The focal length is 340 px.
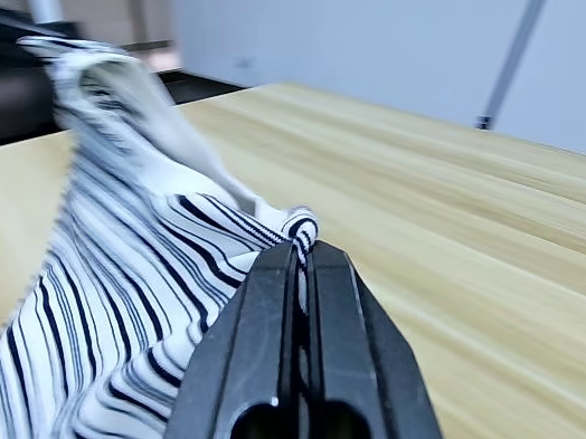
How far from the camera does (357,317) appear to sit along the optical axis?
6.4cm

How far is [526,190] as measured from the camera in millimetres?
532

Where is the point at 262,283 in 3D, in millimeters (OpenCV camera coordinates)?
(-7, 14, 73)

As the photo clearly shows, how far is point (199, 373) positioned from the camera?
0.197ft

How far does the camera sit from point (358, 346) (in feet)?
0.197

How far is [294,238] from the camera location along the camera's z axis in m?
0.093

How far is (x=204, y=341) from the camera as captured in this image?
0.064 meters

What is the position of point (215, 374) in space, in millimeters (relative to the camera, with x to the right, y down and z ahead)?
(-14, 27, 59)

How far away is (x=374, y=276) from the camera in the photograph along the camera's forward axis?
0.376 meters

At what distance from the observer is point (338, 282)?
7.2 centimetres

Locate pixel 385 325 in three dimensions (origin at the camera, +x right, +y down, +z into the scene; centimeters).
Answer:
(1.8, 2.0, 6.4)

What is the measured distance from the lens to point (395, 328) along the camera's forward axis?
0.207 ft
